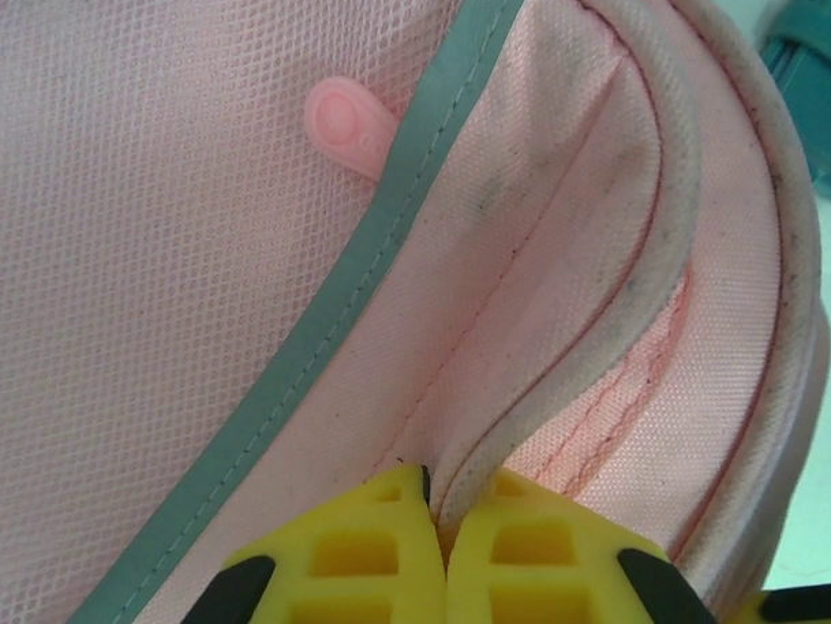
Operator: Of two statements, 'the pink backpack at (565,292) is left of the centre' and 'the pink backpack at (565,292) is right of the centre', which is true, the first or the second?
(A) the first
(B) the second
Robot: B
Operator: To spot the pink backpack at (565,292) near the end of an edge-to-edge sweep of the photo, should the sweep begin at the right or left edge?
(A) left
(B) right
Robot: A
